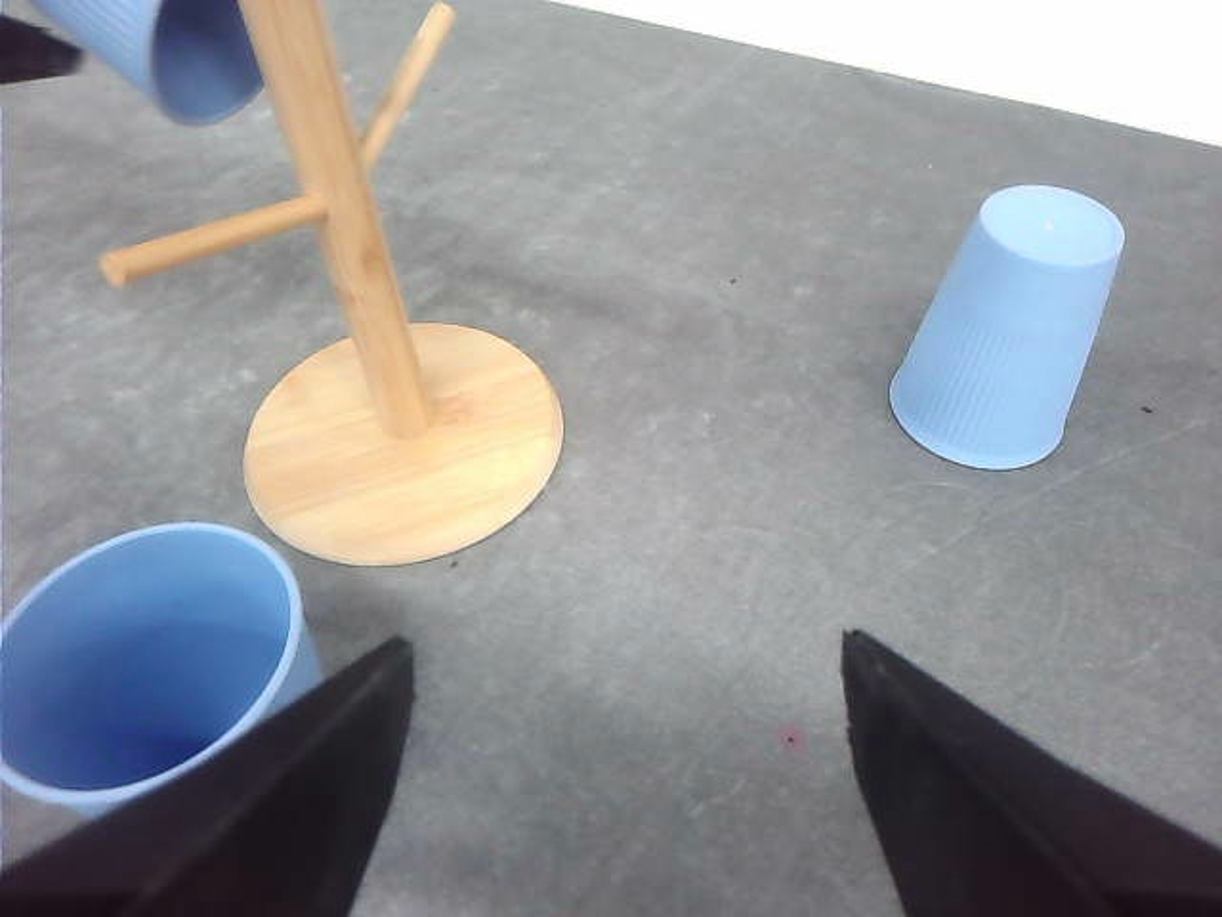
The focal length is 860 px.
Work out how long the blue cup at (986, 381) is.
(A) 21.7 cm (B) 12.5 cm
(B) 12.5 cm
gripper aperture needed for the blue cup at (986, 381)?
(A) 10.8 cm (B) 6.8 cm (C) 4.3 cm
(B) 6.8 cm
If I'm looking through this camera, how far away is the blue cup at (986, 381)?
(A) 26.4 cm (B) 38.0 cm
(B) 38.0 cm
